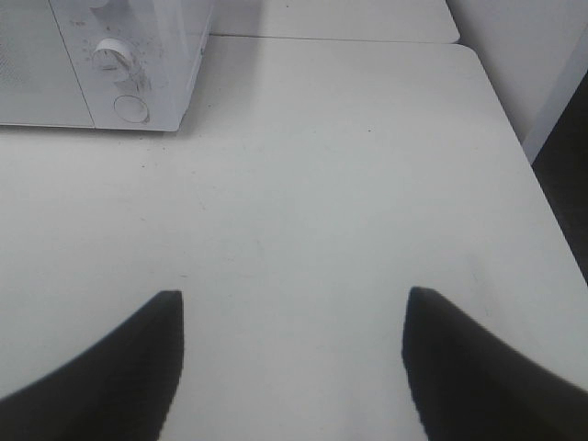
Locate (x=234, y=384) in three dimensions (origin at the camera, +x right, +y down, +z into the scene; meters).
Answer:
(-0.045, 0.138, 0.349)

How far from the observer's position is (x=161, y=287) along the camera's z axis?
404 mm

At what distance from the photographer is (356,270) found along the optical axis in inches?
16.52

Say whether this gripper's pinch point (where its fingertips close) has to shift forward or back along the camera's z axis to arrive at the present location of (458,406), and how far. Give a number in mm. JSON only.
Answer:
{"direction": "back", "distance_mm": 31}

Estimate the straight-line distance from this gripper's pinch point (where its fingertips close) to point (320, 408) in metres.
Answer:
0.250

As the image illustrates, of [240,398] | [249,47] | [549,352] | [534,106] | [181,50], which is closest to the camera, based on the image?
[240,398]

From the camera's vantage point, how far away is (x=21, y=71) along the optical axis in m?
0.464

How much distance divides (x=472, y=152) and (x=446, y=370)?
482 millimetres

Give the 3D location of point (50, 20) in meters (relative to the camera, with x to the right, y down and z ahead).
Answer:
(-0.222, -0.166, 0.423)

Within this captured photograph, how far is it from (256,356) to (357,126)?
12.20 inches

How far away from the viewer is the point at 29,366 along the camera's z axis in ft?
1.171

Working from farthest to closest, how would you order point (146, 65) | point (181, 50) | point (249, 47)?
point (249, 47), point (181, 50), point (146, 65)

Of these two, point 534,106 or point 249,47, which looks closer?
point 534,106

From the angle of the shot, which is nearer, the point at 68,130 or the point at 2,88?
the point at 2,88

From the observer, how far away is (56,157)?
0.509m

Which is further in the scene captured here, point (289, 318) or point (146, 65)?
point (146, 65)

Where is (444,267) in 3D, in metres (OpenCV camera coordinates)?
(0.139, 0.060, 0.425)

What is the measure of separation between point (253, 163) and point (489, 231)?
0.255 m

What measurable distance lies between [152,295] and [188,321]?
43mm

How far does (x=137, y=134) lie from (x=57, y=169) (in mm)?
93

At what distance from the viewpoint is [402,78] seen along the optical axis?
2.075 feet

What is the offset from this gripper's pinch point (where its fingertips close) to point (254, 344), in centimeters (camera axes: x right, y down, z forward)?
(-3.1, 8.3, 25.0)

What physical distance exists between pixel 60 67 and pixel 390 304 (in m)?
0.391

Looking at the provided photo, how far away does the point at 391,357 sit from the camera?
0.365 meters

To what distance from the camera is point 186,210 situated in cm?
46.3

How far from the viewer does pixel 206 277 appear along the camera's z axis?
41.1cm

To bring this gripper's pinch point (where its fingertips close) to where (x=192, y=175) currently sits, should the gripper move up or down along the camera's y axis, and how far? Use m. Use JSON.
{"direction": "up", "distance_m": 0.061}
